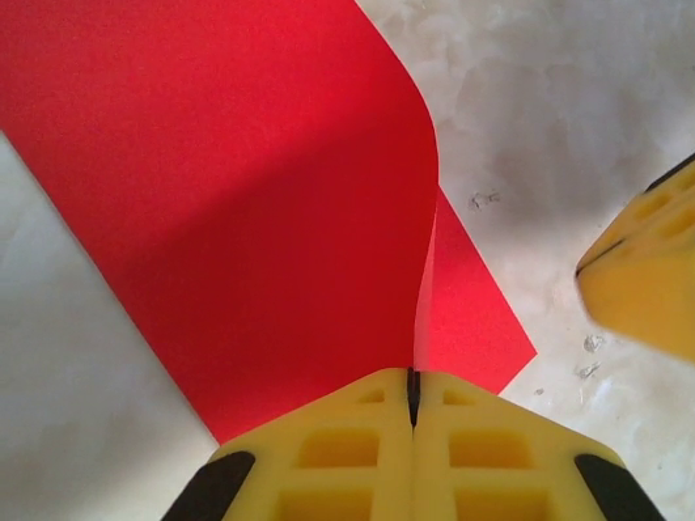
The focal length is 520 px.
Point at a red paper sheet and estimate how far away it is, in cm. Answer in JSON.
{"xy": [216, 121], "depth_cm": 14.5}
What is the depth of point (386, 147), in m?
0.168
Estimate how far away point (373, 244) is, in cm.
16.0
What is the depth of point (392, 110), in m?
0.171
